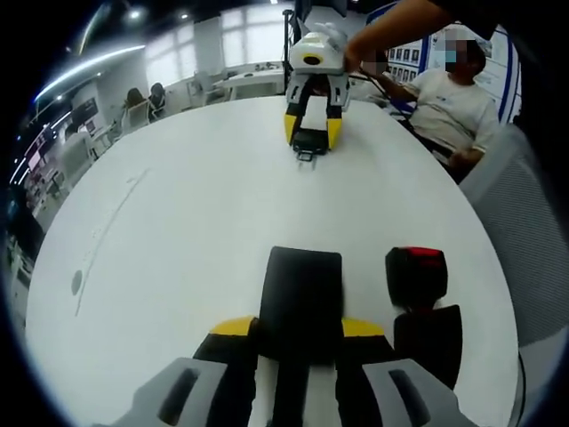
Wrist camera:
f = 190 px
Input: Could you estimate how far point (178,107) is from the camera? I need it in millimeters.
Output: ~2950 mm
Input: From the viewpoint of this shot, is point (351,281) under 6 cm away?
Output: No
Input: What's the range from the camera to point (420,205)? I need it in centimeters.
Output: ~20 cm
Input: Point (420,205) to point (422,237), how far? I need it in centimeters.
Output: ~5 cm
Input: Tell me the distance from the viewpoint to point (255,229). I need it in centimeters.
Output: ~18 cm
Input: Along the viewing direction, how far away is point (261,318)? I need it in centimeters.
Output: ~10 cm
